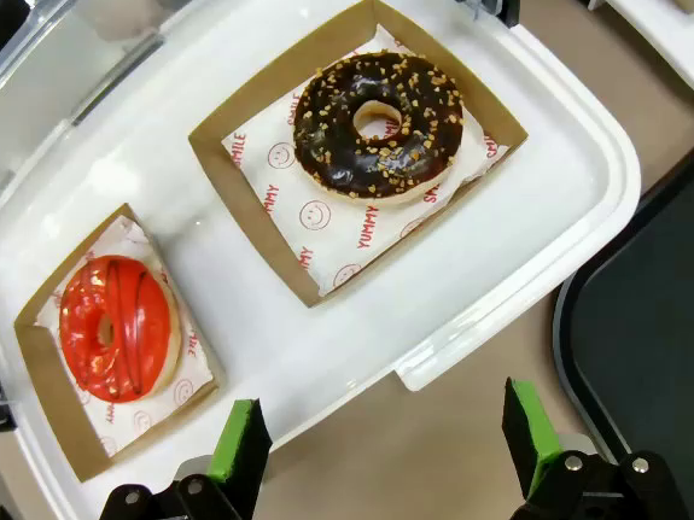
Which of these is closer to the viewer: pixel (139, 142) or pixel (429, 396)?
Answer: Pixel (429, 396)
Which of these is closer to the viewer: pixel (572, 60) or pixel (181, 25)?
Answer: Pixel (572, 60)
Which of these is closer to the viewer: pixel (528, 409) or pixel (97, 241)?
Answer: Pixel (528, 409)
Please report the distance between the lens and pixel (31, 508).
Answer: 27.2 centimeters
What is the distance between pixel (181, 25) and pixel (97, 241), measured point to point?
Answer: 17.3 centimeters
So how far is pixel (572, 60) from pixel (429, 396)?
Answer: 23.0 centimeters
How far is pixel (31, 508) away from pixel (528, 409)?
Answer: 41.3 centimeters
